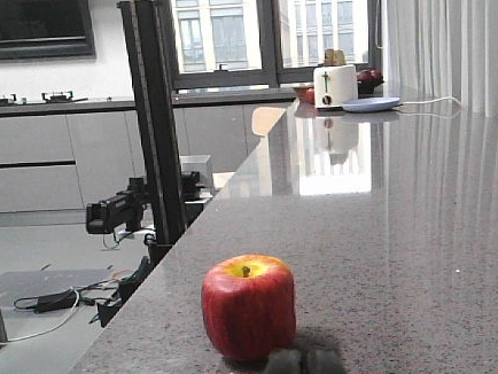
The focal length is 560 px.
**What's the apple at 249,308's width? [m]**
0.06 m

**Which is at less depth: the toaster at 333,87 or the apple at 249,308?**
The apple

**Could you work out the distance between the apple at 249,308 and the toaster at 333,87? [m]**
1.99 m

